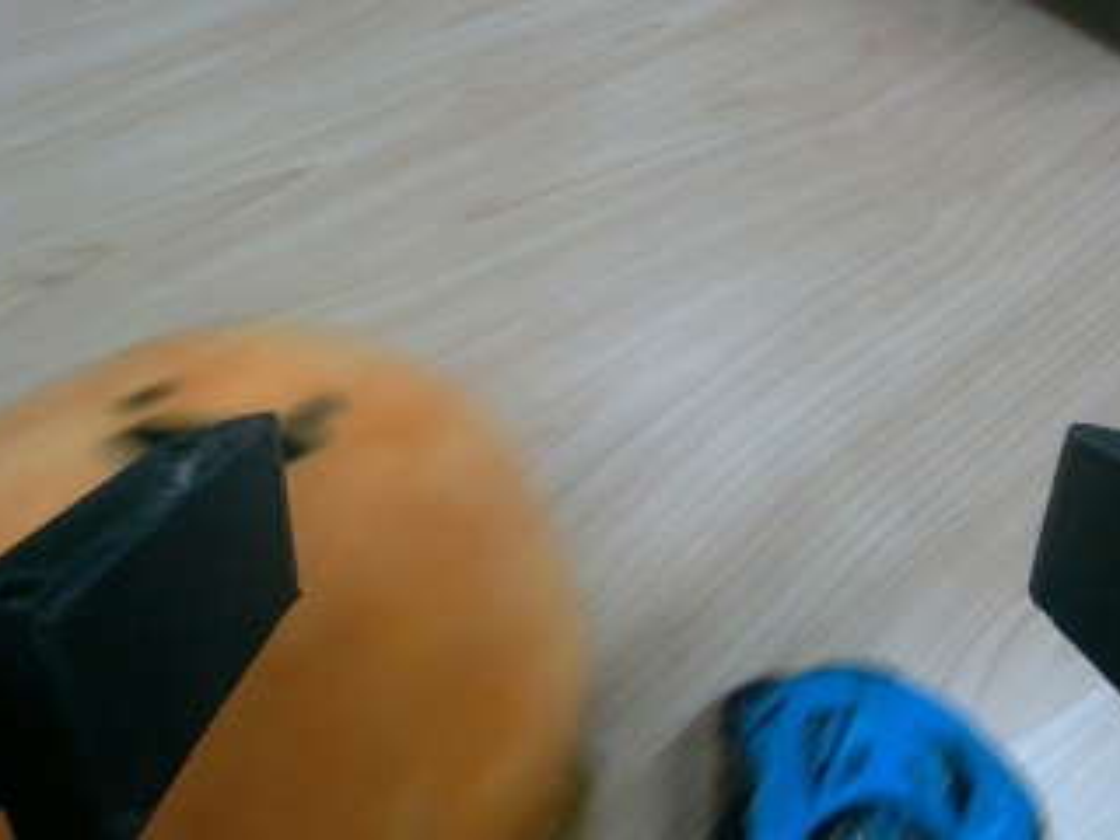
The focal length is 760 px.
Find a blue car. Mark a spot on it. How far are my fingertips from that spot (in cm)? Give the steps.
Where the fingertips would meet: at (656, 470), depth ≈ 11.4 cm
Blue car: at (873, 775), depth ≈ 16.2 cm
Forward = object depth − fingertip depth = 16.2 − 11.4 = 4.8 cm
Right of the fingertips ≈ 5.1 cm
Down from the fingertips ≈ 6.9 cm
Straight-line distance = √(forward² + right² + down²) = √(4.8² + 5.1² + 6.9²) = 9.8 cm
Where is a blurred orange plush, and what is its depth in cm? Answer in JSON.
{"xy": [379, 579], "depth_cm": 11.6}
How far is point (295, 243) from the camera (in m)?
0.26
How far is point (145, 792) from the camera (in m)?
0.06
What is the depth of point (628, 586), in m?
0.21
